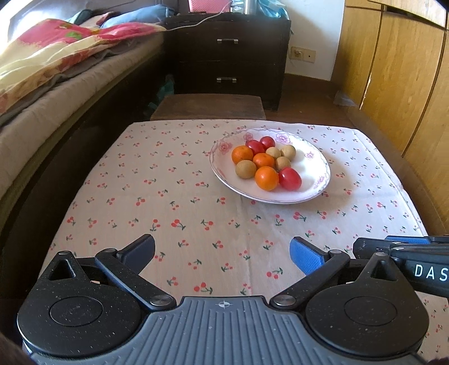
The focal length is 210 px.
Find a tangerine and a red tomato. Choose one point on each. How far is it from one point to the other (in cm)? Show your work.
Tangerine: pixel (267, 178), depth ~ 28.1 cm
Red tomato: pixel (290, 180), depth ~ 28.4 cm
Gap across the image ~ 3.5 cm
Depth gap = 28.4 - 28.1 = 0.3 cm
Distance = sqrt(gap across the image**2 + depth gap**2) = sqrt(3.5**2 + 0.3**2) = 3.5 cm
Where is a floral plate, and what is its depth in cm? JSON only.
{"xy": [309, 162], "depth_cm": 33.2}
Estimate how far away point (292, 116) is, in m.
1.01
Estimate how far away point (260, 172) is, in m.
0.28
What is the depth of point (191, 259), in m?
0.23
